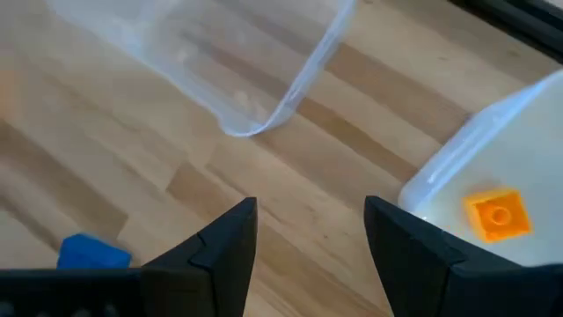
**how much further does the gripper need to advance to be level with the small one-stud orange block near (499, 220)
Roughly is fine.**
3 inches.

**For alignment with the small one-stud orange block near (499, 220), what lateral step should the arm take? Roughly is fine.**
6 inches to the right or so.

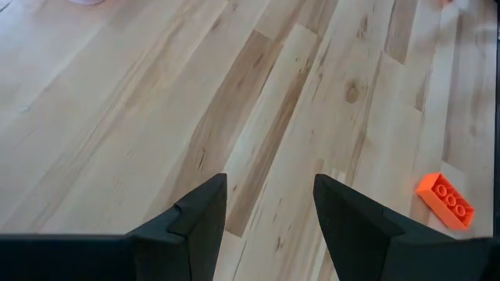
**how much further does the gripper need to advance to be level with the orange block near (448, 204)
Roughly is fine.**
6 inches.

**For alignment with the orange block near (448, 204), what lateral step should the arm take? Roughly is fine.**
9 inches to the right or so.

